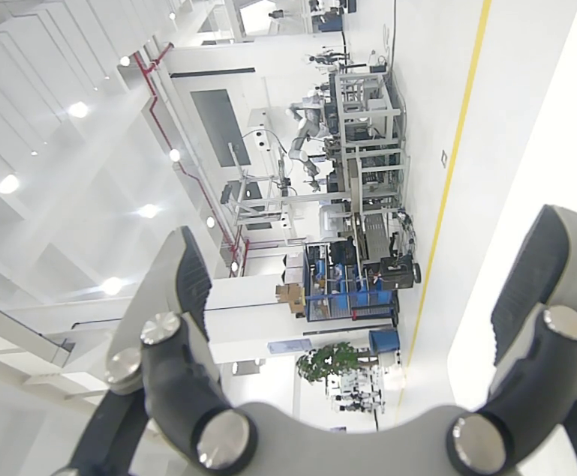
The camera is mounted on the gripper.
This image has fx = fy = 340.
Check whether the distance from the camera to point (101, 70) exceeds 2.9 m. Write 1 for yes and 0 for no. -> 1
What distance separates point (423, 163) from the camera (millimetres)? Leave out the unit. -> 3268
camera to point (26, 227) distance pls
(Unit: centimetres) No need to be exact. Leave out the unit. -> 450
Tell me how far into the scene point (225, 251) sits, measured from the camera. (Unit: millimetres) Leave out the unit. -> 7612
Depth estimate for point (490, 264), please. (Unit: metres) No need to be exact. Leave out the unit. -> 0.48
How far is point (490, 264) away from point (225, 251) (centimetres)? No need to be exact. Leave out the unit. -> 730
